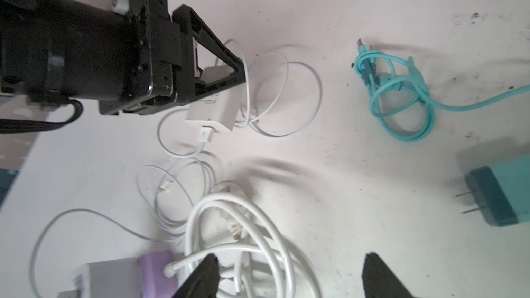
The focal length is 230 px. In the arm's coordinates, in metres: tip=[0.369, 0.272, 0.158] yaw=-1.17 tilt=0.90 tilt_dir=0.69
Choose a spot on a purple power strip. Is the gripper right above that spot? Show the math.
Purple power strip: at (158, 287)
Where the gripper would land: (341, 246)
Error right in the image: about -0.193 m
Error up in the image: about -0.039 m
Image right, in the arm's axes = (cos(yaw), sin(yaw)) = (cos(-1.17), sin(-1.17)) = (0.390, -0.921)
Image up, in the arm's axes = (-sin(yaw), cos(yaw)) = (0.921, 0.390)
Move = error right * image right + error up * image up = -0.193 * (0.390, -0.921) + (-0.039) * (0.921, 0.390) = (-0.111, 0.163) m
New position = tip + move = (0.369, 0.272) + (-0.111, 0.163) = (0.258, 0.435) m
Length of the move = sqrt((-0.111)^2 + 0.163^2) = 0.197 m
Lined up (within 0.02 m)? 0.197 >= 0.02, so no
